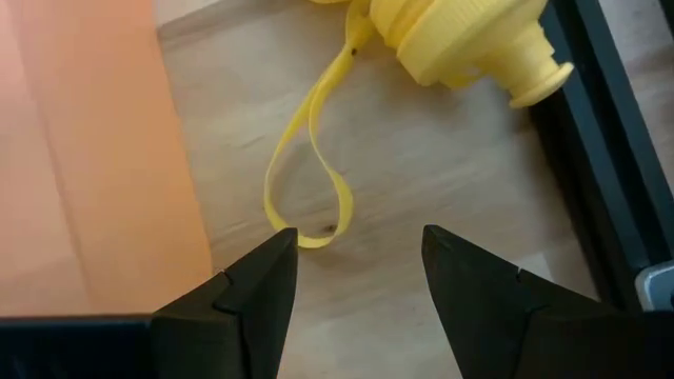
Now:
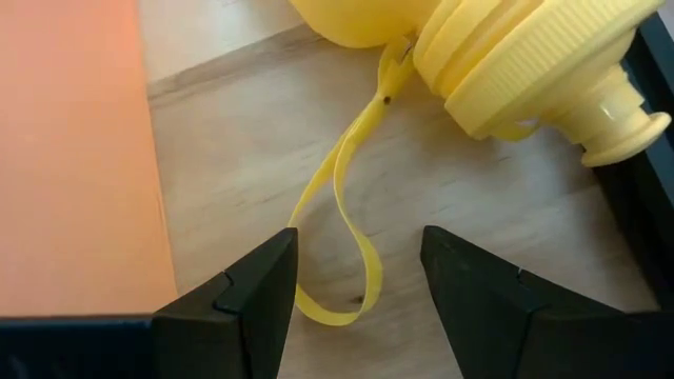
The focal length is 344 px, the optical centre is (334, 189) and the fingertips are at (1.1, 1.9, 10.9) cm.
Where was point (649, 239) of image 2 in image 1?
[569, 171]
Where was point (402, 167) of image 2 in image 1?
[368, 114]
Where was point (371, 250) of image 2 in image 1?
[344, 186]
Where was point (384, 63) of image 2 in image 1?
[351, 17]
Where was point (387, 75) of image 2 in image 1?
[353, 28]
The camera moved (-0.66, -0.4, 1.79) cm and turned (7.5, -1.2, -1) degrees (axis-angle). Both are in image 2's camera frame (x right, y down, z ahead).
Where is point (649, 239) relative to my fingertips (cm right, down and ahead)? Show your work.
Same point in image 1: (569, 171)
Lens distortion: small
With the camera's turn undone = (569, 171) rotated by (-7.5, 1.2, 1) degrees = (580, 220)
Parallax in x = 580 − 649 = -69 px
Pixels from centre = 580 − 334 = 246 px
Depth = (focal length × move right − pixels from centre × move ahead) / parallax = (344 × (-0.66) − 246 × 1.79) / (-69) = (-227.04 − 440.34) / (-69) = -667.38 / (-69) = 9.7 cm
Right of the camera = (x − centre x) × depth / focal length = (649 − 334) × 9.7 / 344 = 8.9 cm
Down from the camera = (y − centre y) × depth / focal length = (239 − 189) × 9.7 / 344 = 1.4 cm
Offset = (right, down, depth) − fingertips = (8.9, 1.4, 9.7) − (1.1, 1.9, 10.9) = (7.8, -0.5, -1.2) cm
Between the fingers? no
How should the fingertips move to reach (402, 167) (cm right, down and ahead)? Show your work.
Same point in image 1: (368, 114)
Lens distortion: small
With the camera's turn undone = (368, 114) rotated by (-7.5, 1.2, 1) degrees = (375, 161)
Parallax in x = 375 − 402 = -27 px
Pixels from centre = 375 − 334 = 41 px
Depth = (focal length × move right − pixels from centre × move ahead) / parallax = (344 × (-0.66) − 41 × 1.79) / (-27) = (-227.04 − 73.39) / (-27) = -300.43 / (-27) = 11.1 cm
Right of the camera = (x − centre x) × depth / focal length = (402 − 334) × 11.1 / 344 = 2.2 cm
Down from the camera = (y − centre y) × depth / focal length = (167 − 189) × 11.1 / 344 = -0.7 cm
Offset = (right, down, depth) − fingertips = (2.2, -0.7, 11.1) − (1.1, 1.9, 10.9) = (1.1, -2.6, 0.2) cm
Between the fingers? no
